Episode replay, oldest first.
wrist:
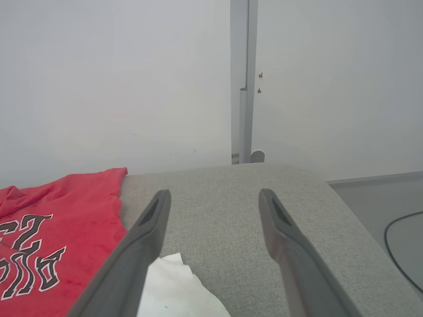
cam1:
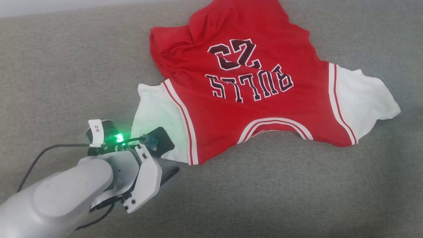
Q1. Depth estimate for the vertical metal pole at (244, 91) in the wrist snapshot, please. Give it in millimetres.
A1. 564 millimeters

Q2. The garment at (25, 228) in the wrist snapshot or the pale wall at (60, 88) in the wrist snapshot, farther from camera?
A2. The pale wall

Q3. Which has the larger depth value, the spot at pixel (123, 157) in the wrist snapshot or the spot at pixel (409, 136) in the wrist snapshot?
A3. The spot at pixel (409, 136) in the wrist snapshot

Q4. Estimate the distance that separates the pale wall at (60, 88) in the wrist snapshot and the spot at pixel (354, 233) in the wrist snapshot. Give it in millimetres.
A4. 611 millimeters

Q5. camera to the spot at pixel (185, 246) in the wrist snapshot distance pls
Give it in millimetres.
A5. 279 millimeters

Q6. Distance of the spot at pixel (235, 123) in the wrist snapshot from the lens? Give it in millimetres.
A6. 600 millimeters

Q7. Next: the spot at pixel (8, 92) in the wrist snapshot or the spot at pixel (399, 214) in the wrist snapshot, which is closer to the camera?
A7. The spot at pixel (8, 92) in the wrist snapshot

